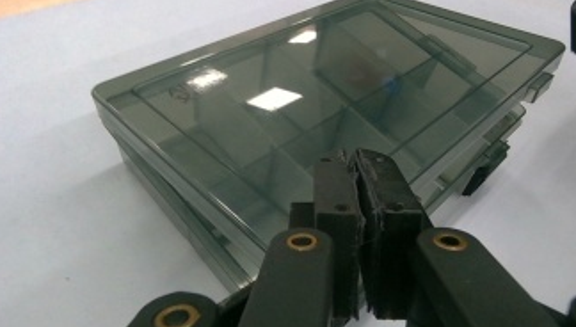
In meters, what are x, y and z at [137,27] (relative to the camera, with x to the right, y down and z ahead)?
(-0.104, -0.094, 0.278)

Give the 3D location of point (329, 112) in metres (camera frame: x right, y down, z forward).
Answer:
(0.022, -0.027, 0.206)

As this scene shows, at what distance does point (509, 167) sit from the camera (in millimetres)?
251

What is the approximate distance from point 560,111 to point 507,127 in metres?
0.133

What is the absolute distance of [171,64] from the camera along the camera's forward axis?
8.08 inches

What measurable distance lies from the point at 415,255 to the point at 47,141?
20.8 cm

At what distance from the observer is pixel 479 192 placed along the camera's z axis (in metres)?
0.233

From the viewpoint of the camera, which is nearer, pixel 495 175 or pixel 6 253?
pixel 6 253

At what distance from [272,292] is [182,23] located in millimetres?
271

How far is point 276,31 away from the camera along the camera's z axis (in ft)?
0.781

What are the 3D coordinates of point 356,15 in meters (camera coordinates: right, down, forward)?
(0.048, -0.102, 0.267)

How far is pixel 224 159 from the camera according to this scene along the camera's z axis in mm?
173

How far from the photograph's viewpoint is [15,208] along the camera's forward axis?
185 mm

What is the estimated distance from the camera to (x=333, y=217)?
0.076m

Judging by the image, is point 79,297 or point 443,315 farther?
point 79,297

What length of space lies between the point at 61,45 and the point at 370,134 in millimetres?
204

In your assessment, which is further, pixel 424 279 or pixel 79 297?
pixel 79 297

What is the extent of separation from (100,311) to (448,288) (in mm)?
154

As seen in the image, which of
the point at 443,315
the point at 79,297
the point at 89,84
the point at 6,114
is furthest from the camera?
the point at 89,84

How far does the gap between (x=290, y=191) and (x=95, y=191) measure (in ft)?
0.334

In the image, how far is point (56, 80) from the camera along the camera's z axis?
0.777ft

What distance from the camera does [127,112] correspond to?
0.598 ft

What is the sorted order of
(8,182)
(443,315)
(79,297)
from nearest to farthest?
(443,315), (79,297), (8,182)
